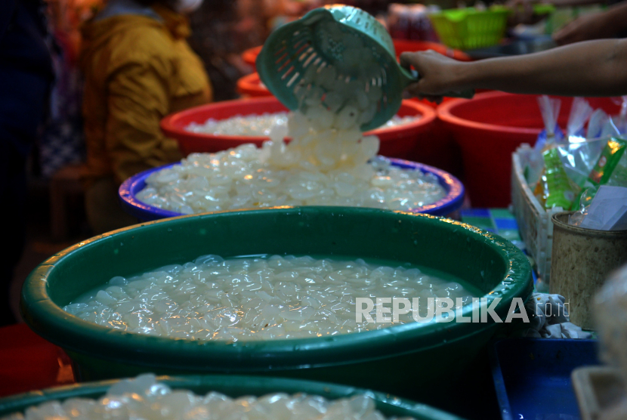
Question: distance camera the green plastic colander at (332,51)
(in meters) Just the number.
Answer: 1.27

